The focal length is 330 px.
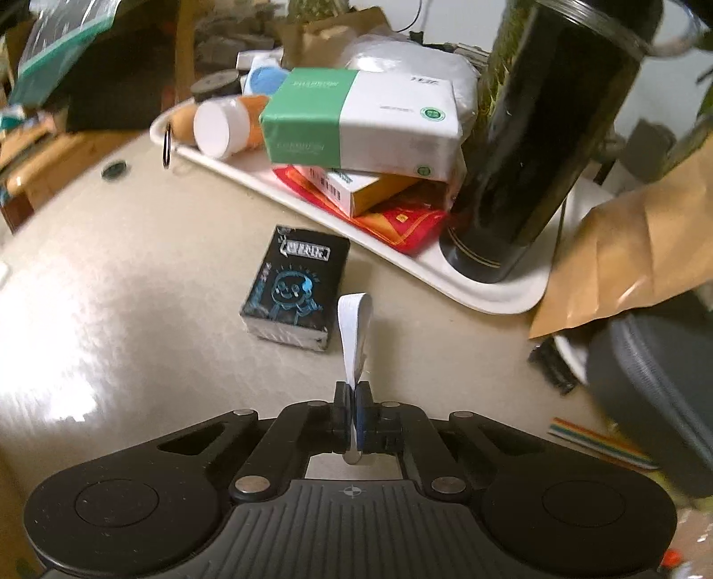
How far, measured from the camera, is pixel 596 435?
0.18 meters

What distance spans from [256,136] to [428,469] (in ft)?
0.94

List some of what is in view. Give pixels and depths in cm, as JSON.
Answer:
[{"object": "brown paper bag", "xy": [633, 249], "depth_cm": 15.9}, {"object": "small black tissue pack", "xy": [297, 291], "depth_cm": 18.7}, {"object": "white fabric strap", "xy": [354, 332], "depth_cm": 14.3}]

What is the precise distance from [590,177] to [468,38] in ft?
1.48

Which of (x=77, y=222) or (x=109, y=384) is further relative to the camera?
(x=77, y=222)

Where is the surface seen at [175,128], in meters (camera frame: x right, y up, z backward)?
(-0.168, 0.172, -0.251)

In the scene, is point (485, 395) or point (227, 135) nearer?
point (485, 395)

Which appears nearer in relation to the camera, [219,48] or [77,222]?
[77,222]

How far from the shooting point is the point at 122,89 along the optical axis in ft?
1.22

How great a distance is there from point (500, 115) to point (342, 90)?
0.365ft

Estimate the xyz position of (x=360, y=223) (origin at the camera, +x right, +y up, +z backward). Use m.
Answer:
(0.006, 0.065, -0.244)

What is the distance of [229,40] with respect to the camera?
57.3 centimetres

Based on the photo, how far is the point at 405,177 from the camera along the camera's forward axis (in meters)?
0.24

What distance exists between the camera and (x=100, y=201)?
25.0cm

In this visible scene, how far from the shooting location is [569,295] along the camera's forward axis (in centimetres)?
19.2

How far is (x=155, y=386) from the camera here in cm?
17.7

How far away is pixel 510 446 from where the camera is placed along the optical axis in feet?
0.24

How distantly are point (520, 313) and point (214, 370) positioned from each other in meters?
0.22
